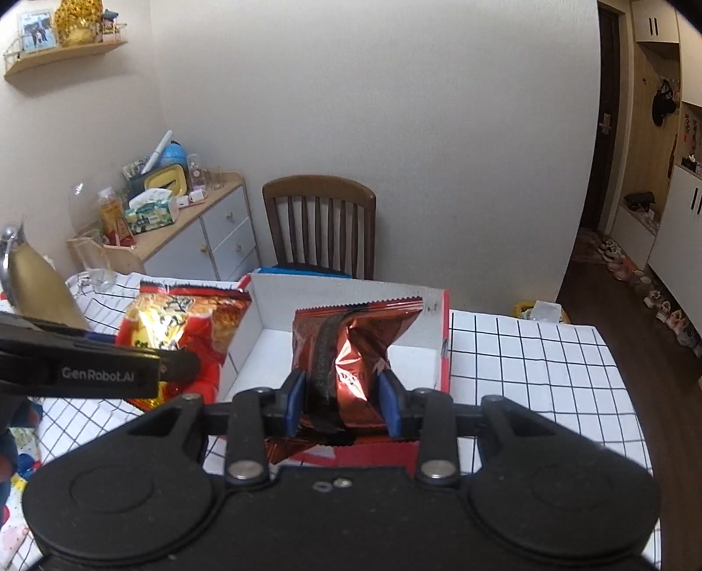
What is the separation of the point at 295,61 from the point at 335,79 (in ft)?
0.497

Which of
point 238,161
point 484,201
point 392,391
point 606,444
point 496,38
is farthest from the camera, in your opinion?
point 238,161

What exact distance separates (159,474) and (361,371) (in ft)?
0.286

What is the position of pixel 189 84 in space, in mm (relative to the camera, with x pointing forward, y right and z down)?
(932, -583, -806)

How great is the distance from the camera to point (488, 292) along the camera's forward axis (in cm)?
123.2

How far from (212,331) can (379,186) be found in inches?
38.87

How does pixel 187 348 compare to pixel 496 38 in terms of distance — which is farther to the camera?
pixel 496 38

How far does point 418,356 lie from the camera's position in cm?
44.9

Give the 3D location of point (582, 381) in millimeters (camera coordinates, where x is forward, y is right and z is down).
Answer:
(377, 352, 121)

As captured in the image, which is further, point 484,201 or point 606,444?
point 484,201

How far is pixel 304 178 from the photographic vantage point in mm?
1069

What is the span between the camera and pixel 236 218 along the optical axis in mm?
1130

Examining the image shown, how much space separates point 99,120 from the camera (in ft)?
2.396

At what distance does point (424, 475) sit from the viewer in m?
0.055

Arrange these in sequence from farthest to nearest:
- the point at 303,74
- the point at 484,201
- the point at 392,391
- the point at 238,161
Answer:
the point at 238,161
the point at 484,201
the point at 303,74
the point at 392,391

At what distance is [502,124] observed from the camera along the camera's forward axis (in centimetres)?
84.1

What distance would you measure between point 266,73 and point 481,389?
3.614 feet

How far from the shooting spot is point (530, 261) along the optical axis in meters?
1.108

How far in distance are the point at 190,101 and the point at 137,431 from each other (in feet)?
4.317

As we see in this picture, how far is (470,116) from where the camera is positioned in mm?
855

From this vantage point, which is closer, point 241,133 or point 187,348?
point 187,348

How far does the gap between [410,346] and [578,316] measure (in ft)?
5.466

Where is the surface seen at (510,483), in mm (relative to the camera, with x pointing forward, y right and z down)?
(48, 31, 35)
